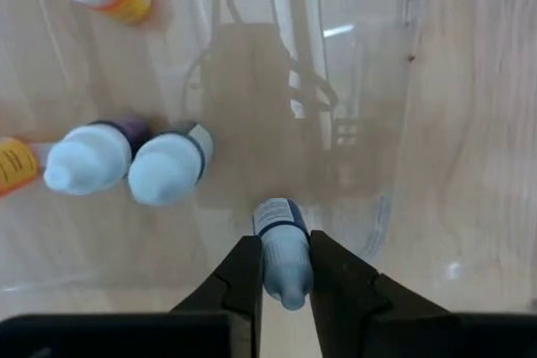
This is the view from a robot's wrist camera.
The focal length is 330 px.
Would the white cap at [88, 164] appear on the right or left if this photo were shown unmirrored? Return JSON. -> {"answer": "left"}
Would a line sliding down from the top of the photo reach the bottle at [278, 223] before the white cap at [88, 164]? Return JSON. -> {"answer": "no"}
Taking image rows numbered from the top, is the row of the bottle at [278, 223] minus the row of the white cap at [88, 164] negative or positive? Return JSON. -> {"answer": "positive"}
